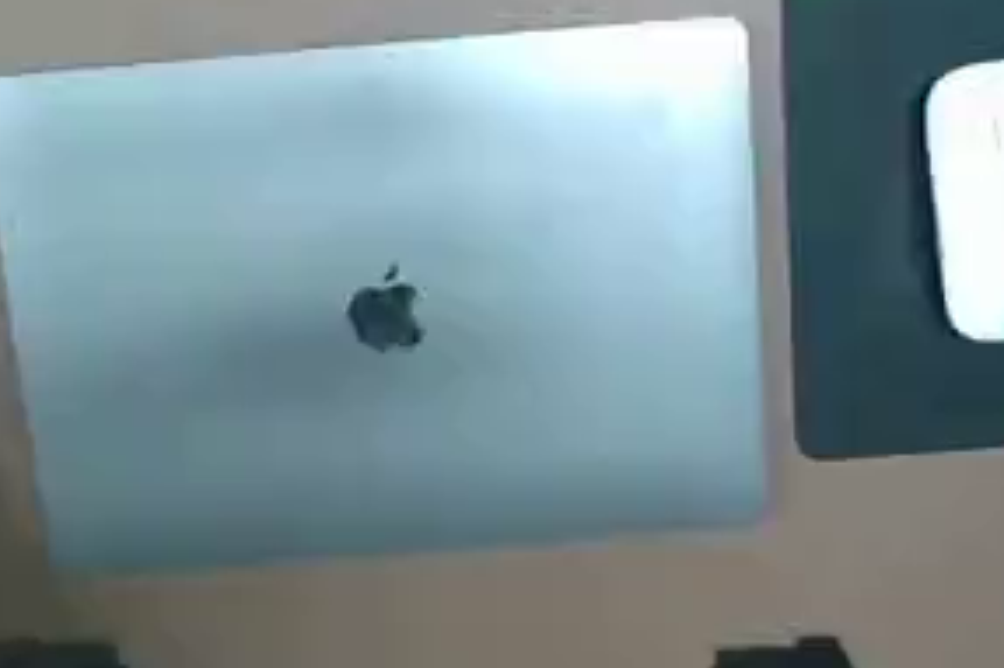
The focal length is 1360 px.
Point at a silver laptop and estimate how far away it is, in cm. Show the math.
Location: (383, 299)
Endpoints: (16, 330), (758, 269)
Size in pixels = sqrt((758 - 16)^2 + (330 - 269)^2) = 745 px
Actual size: about 30.7 cm
Distance = focal length * actual size / size in pixels = 1360 * 30.7 / 745 = 56.0 cm
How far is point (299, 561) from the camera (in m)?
0.58
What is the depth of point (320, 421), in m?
0.57
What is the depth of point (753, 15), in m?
0.54
